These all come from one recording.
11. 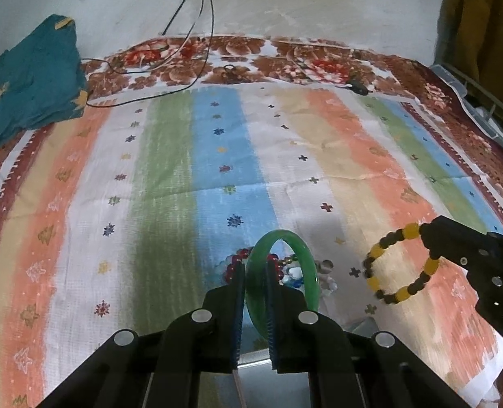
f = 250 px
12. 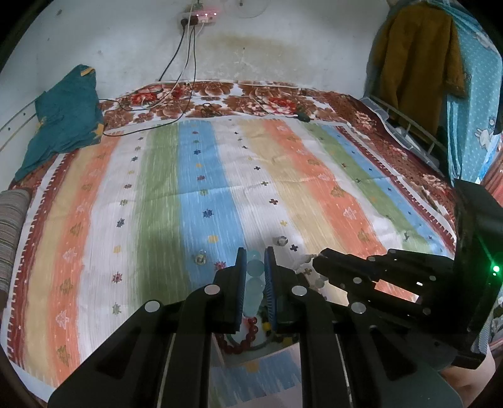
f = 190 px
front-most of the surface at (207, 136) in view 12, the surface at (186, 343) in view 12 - the surface at (186, 343) in view 12
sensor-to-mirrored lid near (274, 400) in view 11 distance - 194 mm
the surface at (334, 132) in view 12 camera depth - 792 mm
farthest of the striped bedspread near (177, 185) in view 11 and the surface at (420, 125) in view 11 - the surface at (420, 125) in view 11
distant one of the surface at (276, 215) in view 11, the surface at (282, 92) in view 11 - the surface at (282, 92) in view 11
